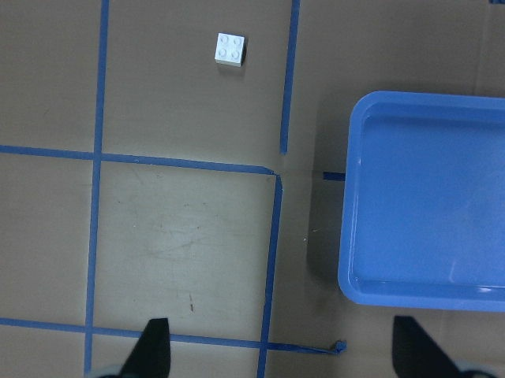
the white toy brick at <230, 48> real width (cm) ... 3.0
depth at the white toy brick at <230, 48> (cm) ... 40.8
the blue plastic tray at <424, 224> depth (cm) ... 42.9
